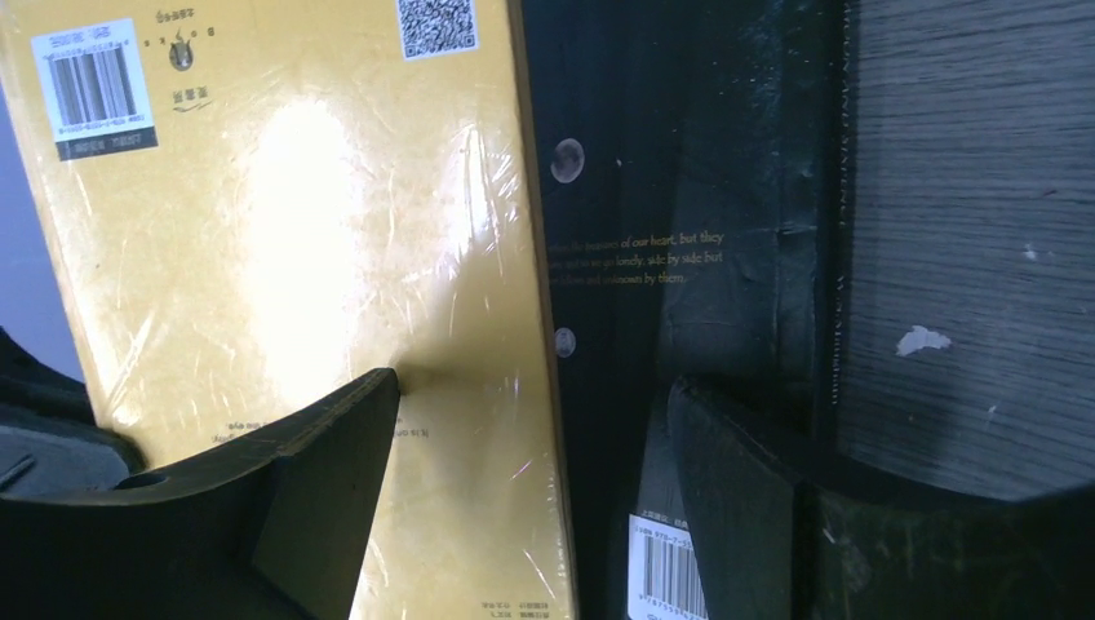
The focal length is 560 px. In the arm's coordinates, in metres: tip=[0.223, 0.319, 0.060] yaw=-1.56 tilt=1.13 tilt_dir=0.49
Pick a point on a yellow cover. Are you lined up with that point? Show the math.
Yellow cover: at (297, 233)
Where the gripper would land, going straight down: (529, 384)
Gap right in the picture ≈ -0.044 m
Gap up in the picture ≈ 0.039 m
Picture right, in the arm's axes = (cos(yaw), sin(yaw)) = (cos(-1.56), sin(-1.56)) = (0.011, -1.000)
Picture up, in the arm's axes = (-sin(yaw), cos(yaw)) = (1.000, 0.011)
Move = gap right * picture right + gap up * picture up = -0.044 * (0.011, -1.000) + 0.039 * (1.000, 0.011) = (0.039, 0.044) m
New position = tip + move = (0.223, 0.319) + (0.039, 0.044) = (0.262, 0.363) m
Length of the move = sqrt(0.039^2 + 0.044^2) = 0.059 m
Lined up (within 0.02 m)? 0.059 >= 0.02, so no
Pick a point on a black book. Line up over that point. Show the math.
Black book: at (621, 258)
Where the gripper would land, going straight down: (529, 384)
Gap right in the picture ≈ 0.009 m
Gap up in the picture ≈ 0.036 m
Picture right, in the arm's axes = (cos(yaw), sin(yaw)) = (cos(-1.56), sin(-1.56)) = (0.011, -1.000)
Picture up, in the arm's axes = (-sin(yaw), cos(yaw)) = (1.000, 0.011)
Move = gap right * picture right + gap up * picture up = 0.009 * (0.011, -1.000) + 0.036 * (1.000, 0.011) = (0.036, -0.009) m
New position = tip + move = (0.223, 0.319) + (0.036, -0.009) = (0.259, 0.310) m
Length of the move = sqrt(0.036^2 + (-0.009)^2) = 0.037 m
Lined up before the move (within 0.02 m)? 0.037 >= 0.02, so no
